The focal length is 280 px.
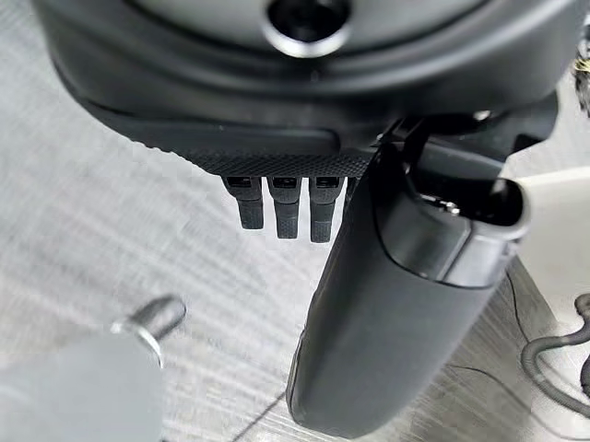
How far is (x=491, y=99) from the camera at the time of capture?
0.051 metres

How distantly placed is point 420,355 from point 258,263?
644mm

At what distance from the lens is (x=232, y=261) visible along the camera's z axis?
26.03 inches

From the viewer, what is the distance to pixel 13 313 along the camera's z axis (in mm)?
461

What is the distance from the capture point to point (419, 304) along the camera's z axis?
66 millimetres

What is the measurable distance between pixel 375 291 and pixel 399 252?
0.041 feet

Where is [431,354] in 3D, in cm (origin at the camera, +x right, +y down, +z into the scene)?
(3.3, 3.2, 7.4)

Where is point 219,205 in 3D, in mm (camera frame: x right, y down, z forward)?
(-205, -62, 643)

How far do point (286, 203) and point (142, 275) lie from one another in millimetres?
535

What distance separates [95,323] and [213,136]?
24.51 inches

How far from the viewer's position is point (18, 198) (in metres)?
0.464

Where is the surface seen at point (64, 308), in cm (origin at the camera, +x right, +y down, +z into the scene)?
(-43.8, 13.4, 49.7)

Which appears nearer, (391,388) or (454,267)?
(454,267)

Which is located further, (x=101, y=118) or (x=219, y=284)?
(x=219, y=284)

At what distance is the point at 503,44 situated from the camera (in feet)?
0.140

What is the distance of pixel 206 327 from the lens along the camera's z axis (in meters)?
0.630

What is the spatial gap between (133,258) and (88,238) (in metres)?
0.081

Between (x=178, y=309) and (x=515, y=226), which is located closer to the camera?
(x=515, y=226)

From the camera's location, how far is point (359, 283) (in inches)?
2.79

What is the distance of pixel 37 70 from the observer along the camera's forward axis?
1.544ft

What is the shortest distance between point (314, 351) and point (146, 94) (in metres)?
0.081

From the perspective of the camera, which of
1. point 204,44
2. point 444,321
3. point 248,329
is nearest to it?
point 204,44

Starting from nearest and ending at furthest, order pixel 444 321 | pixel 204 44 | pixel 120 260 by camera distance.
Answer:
1. pixel 204 44
2. pixel 444 321
3. pixel 120 260
